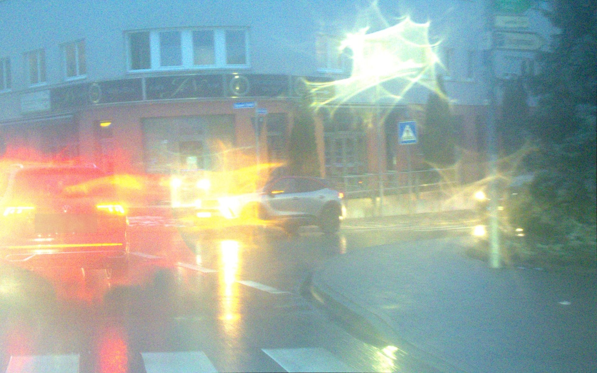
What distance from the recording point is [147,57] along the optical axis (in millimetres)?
39563

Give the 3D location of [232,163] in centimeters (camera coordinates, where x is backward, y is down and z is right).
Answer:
(-3565, -63, -213)

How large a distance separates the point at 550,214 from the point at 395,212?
62.9 ft

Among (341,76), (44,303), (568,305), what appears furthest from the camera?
(341,76)

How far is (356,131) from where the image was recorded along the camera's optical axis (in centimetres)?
3874

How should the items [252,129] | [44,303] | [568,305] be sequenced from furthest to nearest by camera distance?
[252,129] > [44,303] > [568,305]

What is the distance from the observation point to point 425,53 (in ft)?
139

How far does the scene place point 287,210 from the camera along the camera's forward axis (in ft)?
86.5

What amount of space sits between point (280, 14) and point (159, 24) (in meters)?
4.02

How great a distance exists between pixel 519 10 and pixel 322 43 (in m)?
23.6

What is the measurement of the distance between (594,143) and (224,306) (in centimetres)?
2237

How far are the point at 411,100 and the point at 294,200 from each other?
10.7 metres

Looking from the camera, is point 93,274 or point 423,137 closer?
point 93,274

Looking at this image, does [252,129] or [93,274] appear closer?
[93,274]

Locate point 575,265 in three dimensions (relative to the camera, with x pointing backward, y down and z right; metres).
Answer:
(-14.87, 1.14, 3.89)

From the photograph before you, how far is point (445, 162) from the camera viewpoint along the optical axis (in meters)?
41.3

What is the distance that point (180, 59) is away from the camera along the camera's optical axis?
112 feet

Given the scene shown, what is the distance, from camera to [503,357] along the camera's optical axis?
27.7 ft

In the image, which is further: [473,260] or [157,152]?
[157,152]

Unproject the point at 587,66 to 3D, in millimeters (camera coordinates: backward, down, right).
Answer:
(-14980, -1630, 4085)

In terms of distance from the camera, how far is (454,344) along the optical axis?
9.14 metres

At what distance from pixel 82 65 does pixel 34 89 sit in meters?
3.81

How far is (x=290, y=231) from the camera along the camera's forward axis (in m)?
29.7
